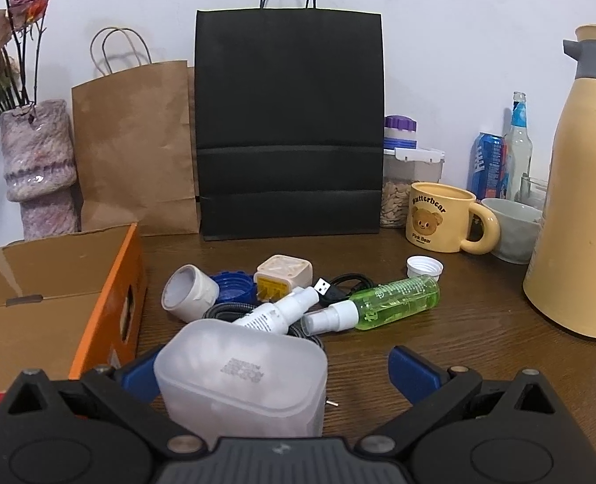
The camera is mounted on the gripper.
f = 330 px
1. Where along the depth axis is pixel (428, 53), counting from the camera? (Unit: cm) Leave out the unit.
50.5
2. What's the range from the camera to pixel (11, 311)? (Unit: cm) Leave out the unit.
25.8
3. For this photo, is pixel (518, 143) or pixel (173, 185) closer to the camera?
pixel (173, 185)
4. What's the distance between pixel (518, 143) and pixel (43, 179)? (Unit: cm) Leave out the unit.
84.9
5. in the picture how much farther away pixel (43, 179) is than pixel (48, 310)
(Unit: cm) Leave out the unit.
11.1
6. Estimate the camera's range to pixel (470, 188). (Unit: cm) Leave out the unit.
60.6
